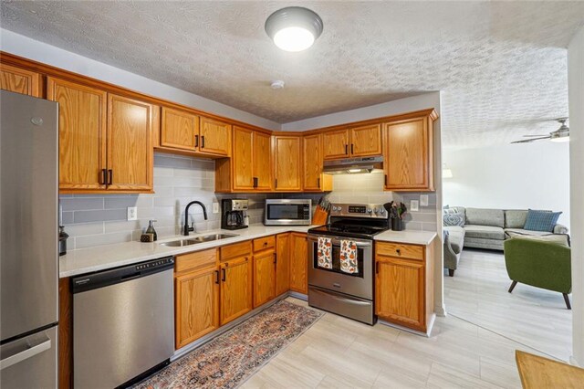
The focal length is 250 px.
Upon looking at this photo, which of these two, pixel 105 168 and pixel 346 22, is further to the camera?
pixel 105 168

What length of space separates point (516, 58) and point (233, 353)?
11.4ft

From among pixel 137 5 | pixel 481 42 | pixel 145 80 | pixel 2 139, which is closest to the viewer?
pixel 2 139

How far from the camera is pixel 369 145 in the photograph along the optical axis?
9.89ft

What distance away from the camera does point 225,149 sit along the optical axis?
2.88 meters

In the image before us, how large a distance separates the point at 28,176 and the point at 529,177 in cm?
814

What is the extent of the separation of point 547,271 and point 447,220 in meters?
3.12

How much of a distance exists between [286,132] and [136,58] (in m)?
1.90

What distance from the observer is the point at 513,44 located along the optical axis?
1906mm

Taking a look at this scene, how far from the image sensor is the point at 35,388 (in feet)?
4.07

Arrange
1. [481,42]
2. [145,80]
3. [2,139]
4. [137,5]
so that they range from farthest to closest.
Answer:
[145,80]
[481,42]
[137,5]
[2,139]

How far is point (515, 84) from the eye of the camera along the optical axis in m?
2.65

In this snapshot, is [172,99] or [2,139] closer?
[2,139]

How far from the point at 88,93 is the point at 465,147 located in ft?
24.9

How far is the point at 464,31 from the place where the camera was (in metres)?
1.75

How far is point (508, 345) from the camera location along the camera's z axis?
2.24 meters

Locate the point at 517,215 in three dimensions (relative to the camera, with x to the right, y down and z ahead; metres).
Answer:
(5.09, 0.48, 5.66)

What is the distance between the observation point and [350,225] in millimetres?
3246

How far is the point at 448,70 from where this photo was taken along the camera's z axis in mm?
2328

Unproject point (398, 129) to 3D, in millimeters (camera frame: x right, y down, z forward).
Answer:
(1194, -733, 2818)

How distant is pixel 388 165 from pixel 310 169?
3.41 feet

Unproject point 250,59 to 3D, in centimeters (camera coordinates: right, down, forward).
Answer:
(-35, -114, 212)

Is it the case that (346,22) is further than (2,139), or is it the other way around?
(346,22)
